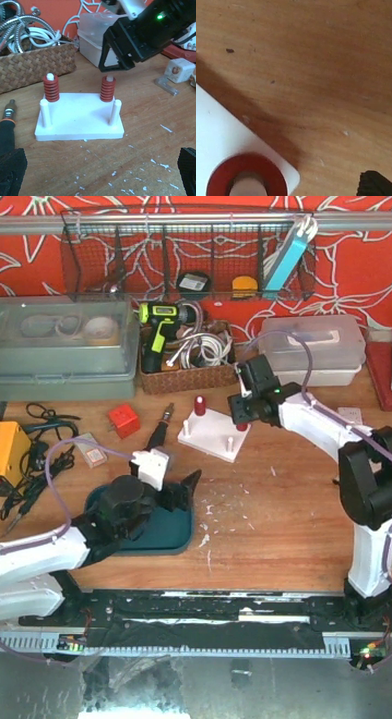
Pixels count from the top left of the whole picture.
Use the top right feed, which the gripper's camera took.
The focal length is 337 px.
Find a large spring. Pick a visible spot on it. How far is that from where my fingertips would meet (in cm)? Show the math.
Where the fingertips would meet: pixel (260, 188), depth ≈ 9.6 cm
Large spring: pixel (247, 195), depth ≈ 11.7 cm
Forward = object depth − fingertip depth = 11.7 − 9.6 = 2.1 cm
Right of the fingertips ≈ -0.4 cm
Down from the fingertips ≈ 1.0 cm
Distance = √(forward² + right² + down²) = √(2.1² + (-0.4)² + 1.0²) = 2.4 cm
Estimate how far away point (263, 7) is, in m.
0.21
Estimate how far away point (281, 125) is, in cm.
19.4
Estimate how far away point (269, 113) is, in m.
0.20
